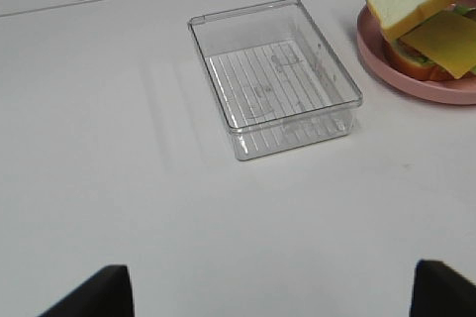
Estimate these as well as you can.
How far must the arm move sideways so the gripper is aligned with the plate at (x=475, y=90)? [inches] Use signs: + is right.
+8.4

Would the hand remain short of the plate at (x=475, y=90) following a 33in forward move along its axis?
No

